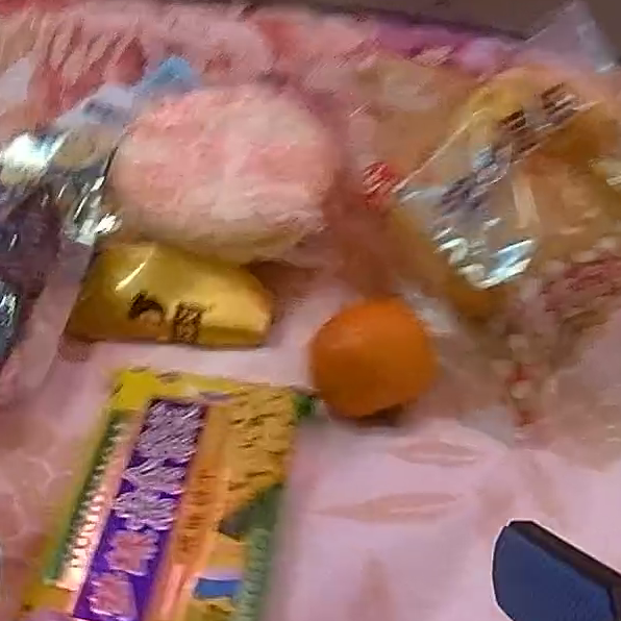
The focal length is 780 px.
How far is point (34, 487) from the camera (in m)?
0.189
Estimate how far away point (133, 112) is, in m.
0.273
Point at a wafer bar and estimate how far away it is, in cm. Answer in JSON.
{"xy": [152, 555], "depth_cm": 16.0}
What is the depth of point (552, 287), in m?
0.200
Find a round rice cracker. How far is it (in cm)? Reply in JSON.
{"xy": [223, 185], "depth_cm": 22.8}
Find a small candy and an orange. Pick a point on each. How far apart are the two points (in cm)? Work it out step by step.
Small candy: pixel (172, 301), depth ~ 23.0 cm
Orange: pixel (371, 356), depth ~ 19.7 cm
Difference across the image ~ 5.6 cm
Depth difference = 23.0 - 19.7 = 3.3 cm
Distance = sqrt(difference across the image**2 + depth difference**2) = sqrt(5.6**2 + 3.3**2) = 6.5 cm
